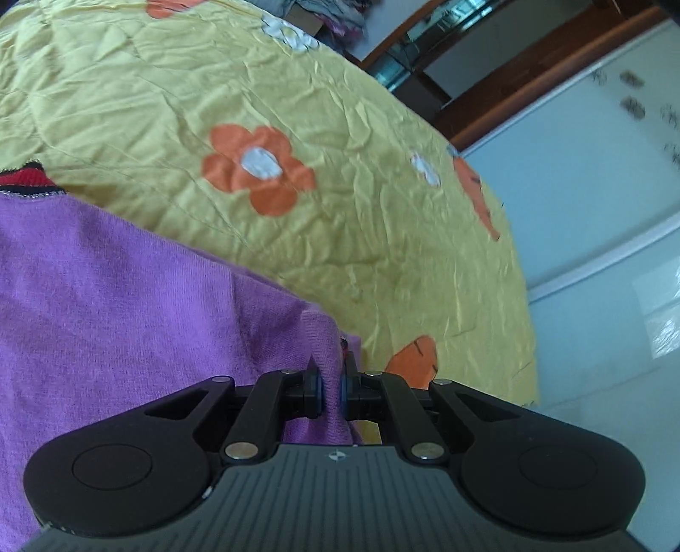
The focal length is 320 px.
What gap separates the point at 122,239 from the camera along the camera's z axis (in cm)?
14.0

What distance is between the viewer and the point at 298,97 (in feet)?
1.003

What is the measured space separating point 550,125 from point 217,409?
131.3 centimetres

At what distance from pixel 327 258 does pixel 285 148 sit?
108 mm

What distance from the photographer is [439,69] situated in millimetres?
3057

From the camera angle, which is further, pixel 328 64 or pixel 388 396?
pixel 328 64

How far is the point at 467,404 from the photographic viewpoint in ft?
0.273

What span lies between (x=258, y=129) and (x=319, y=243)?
118mm

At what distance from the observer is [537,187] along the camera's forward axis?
0.861 meters

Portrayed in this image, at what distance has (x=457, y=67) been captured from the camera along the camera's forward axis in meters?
2.927

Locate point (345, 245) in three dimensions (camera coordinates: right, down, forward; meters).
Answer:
(0.008, -0.032, 0.256)

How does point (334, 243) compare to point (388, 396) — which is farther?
point (334, 243)

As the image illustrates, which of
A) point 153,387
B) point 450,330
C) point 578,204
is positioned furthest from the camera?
point 578,204

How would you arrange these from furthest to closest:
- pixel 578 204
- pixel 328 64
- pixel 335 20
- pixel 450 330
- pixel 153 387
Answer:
pixel 335 20
pixel 578 204
pixel 328 64
pixel 450 330
pixel 153 387

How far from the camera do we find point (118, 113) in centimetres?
16.8

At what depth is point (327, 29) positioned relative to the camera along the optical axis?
1.414 meters

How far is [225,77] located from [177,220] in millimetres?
181

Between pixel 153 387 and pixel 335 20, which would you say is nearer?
pixel 153 387

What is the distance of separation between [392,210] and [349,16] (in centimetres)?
174.7

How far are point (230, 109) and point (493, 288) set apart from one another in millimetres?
395

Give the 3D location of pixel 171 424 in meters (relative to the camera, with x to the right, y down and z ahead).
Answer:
(-0.040, 0.035, 0.065)

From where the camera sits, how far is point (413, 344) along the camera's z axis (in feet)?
0.860

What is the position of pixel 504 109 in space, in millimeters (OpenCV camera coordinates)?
(712, -739, 1050)
